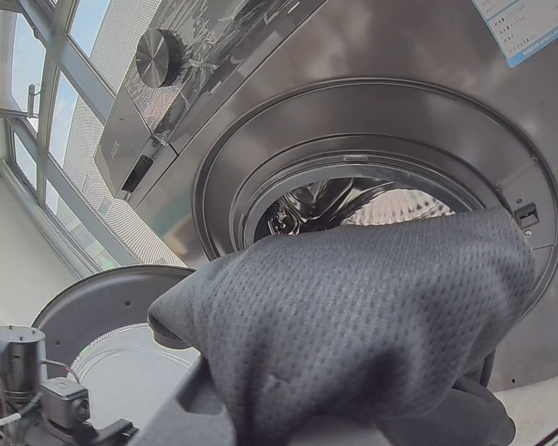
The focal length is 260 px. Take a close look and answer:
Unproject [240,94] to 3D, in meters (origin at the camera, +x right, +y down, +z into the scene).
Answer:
(-0.033, -0.115, 0.210)

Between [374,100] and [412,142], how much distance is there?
4.9cm

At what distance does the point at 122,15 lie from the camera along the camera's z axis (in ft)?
2.927

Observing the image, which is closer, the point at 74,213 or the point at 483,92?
the point at 483,92

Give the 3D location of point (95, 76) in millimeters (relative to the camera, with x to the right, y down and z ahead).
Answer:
(-1119, -866, 1160)

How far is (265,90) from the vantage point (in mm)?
201

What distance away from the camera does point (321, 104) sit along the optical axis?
198mm

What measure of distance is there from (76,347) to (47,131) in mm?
2619

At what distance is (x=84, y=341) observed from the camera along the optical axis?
30.6cm

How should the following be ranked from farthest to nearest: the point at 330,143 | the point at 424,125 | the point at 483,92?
the point at 330,143 > the point at 424,125 > the point at 483,92

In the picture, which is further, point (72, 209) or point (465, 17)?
point (72, 209)

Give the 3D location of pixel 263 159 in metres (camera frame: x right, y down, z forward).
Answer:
(-0.015, -0.065, 0.261)

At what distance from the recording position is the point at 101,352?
30.8 centimetres

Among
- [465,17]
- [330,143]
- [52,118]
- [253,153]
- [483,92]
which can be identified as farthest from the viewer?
[52,118]

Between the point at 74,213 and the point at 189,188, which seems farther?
the point at 74,213

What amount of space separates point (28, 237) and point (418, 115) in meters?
4.360

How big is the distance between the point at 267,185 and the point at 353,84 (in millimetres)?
139

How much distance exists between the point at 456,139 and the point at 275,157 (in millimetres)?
167

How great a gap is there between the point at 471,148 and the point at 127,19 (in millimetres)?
1506

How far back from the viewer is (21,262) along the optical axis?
8.156 feet

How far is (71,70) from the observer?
106.8 cm

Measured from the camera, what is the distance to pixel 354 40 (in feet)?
0.500

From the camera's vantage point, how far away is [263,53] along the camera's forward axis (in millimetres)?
178
